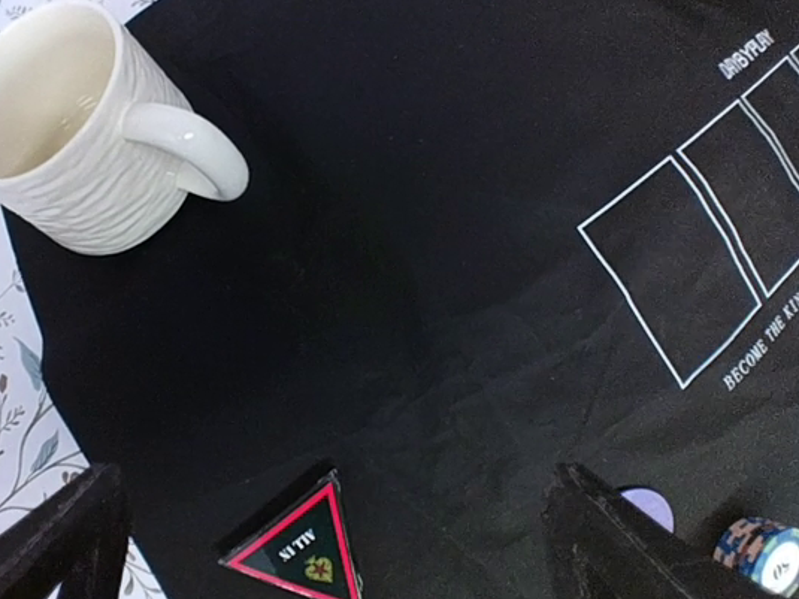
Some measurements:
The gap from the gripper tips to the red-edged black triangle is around 0.12 m.
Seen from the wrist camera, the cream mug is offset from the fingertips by 0.09 m left.
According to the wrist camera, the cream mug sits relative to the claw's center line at 0.04 m up.
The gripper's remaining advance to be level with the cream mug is 0.11 m.
